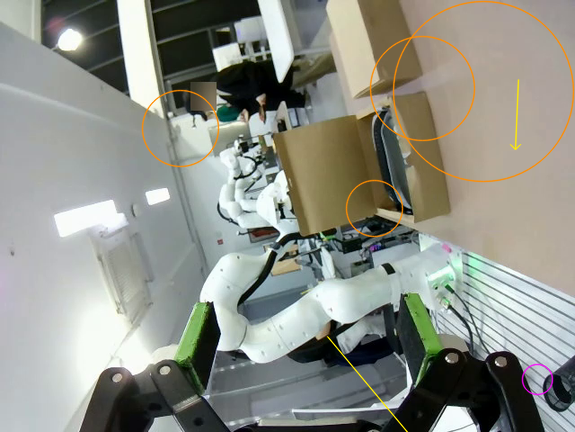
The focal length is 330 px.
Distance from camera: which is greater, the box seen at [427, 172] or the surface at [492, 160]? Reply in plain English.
Given the box seen at [427, 172] and the surface at [492, 160], the farther one from the lens is the box seen at [427, 172].
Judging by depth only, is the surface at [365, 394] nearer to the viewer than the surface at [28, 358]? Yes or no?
no
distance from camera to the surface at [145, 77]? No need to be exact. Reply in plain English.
The distance from the camera to the surface at [145, 77] is 469cm.
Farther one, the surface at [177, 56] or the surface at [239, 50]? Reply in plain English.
Looking at the surface at [177, 56] and the surface at [239, 50], the one further back is the surface at [177, 56].
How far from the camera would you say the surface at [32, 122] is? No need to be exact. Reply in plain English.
From where the picture was taken, the surface at [32, 122] is about 177cm away.
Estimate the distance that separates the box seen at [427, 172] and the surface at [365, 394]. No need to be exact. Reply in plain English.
The vector from the box seen at [427, 172] to the surface at [365, 394] has a length of 354cm.
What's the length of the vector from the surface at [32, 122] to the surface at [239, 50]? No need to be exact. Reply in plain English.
The surface at [239, 50] lies at a distance from the surface at [32, 122] of about 304cm.
